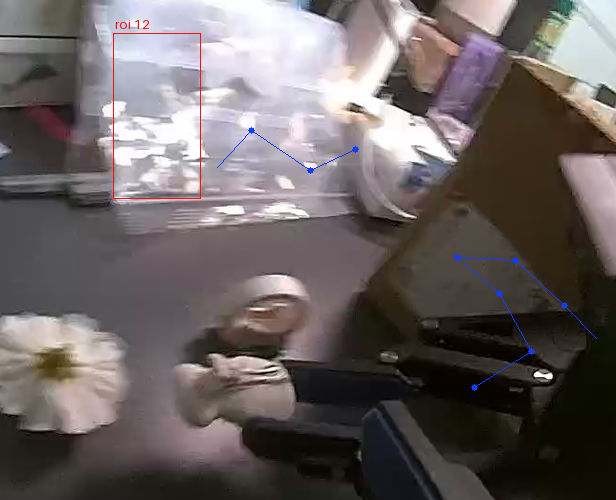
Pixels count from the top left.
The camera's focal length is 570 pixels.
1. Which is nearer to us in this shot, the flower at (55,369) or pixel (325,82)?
the flower at (55,369)
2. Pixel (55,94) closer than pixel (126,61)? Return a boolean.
false
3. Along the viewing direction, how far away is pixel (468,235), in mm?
314 millimeters
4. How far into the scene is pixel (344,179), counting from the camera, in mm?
454 millimeters
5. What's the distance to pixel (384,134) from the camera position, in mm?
456 millimeters
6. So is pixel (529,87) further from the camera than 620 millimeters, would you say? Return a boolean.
false
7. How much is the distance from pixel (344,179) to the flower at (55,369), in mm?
302 millimeters
